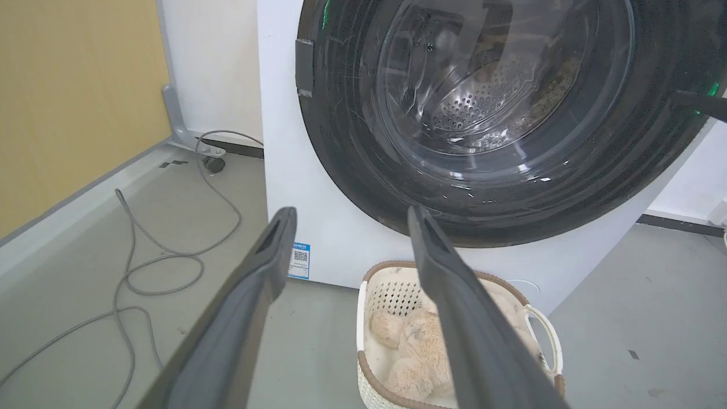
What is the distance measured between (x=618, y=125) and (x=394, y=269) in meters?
0.402

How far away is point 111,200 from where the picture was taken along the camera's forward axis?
0.786 metres

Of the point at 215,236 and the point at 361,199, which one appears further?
the point at 215,236

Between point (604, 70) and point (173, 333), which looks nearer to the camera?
point (604, 70)

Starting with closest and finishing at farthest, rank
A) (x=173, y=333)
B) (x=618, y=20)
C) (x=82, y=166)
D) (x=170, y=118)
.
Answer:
(x=618, y=20), (x=173, y=333), (x=82, y=166), (x=170, y=118)

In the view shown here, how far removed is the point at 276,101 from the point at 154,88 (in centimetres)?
73.0

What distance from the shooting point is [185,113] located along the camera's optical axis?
99.7 cm

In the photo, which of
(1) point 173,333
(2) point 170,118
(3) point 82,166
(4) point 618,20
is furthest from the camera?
(2) point 170,118

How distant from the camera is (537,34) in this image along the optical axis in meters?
0.353

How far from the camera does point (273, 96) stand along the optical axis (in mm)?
387

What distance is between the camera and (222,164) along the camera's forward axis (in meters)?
0.983

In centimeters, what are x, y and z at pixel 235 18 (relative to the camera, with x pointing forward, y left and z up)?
(80.0, 37.7, 54.8)

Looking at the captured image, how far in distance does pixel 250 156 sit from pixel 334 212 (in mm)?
727

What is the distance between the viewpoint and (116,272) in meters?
0.617

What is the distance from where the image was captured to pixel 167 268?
64.4 centimetres

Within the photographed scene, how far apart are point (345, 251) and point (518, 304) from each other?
1.079 feet

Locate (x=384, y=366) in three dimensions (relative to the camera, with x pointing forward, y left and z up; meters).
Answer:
(0.514, -0.037, -0.293)

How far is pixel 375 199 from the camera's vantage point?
0.442m

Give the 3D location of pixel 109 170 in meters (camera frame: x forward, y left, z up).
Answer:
(0.761, 0.718, 0.097)

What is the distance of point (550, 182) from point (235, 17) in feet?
3.010

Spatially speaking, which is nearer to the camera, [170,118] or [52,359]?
[52,359]

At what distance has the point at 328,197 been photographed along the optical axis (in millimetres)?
485

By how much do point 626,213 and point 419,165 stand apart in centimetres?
34.1
